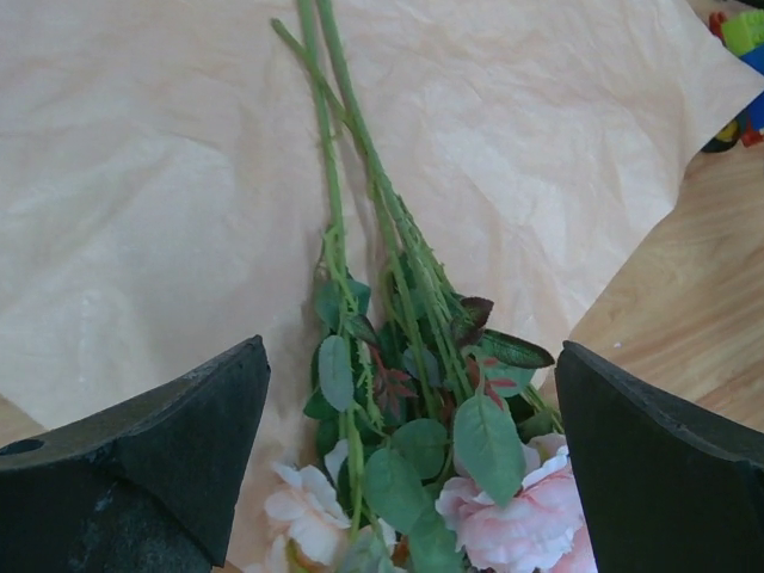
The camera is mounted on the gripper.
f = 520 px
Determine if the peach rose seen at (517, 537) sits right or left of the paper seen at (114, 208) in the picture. right
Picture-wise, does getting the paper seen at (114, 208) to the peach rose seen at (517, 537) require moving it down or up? down
